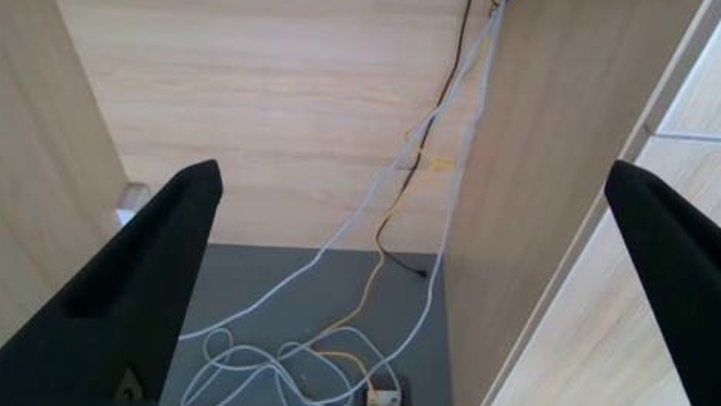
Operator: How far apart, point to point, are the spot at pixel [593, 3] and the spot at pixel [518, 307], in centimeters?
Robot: 36.9
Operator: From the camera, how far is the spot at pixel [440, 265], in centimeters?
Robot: 125.3
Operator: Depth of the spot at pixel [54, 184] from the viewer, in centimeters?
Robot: 90.9
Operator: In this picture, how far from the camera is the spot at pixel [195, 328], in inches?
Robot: 46.1
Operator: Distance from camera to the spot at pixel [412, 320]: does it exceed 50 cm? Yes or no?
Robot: yes
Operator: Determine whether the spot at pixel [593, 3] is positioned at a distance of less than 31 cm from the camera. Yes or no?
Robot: no
